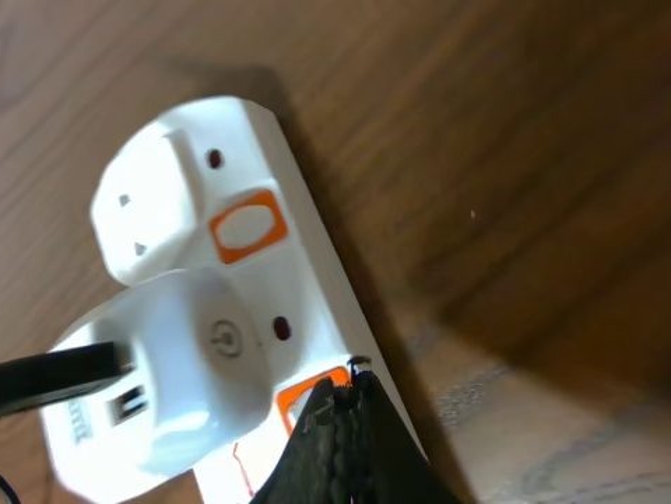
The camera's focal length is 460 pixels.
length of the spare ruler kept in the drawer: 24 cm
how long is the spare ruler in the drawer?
the spare ruler is 24 cm long.
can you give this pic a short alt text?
gripper reaching down to a white power strip on wood
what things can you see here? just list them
power strip, white plug-in adapter, black cable connector, gripper, wooden surface
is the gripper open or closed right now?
looks closed
From the camera, how far is the orange switch @ 288,402?
121 millimeters.
